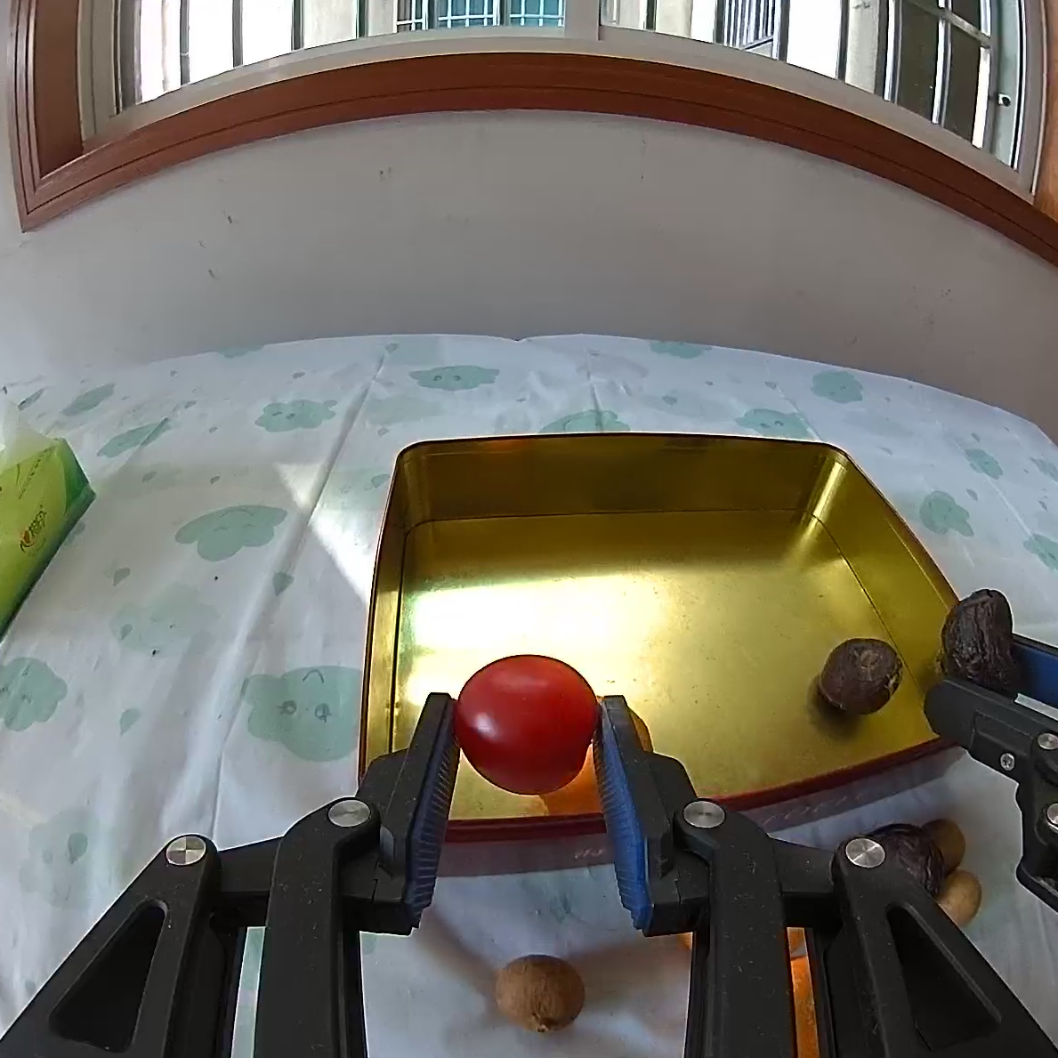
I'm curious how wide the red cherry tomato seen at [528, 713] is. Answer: 1.1 inches.
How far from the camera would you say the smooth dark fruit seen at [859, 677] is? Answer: 7.6 inches.
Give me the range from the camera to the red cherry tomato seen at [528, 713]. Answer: 4.2 inches.
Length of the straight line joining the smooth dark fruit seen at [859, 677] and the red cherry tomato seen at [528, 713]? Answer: 6.4 inches.
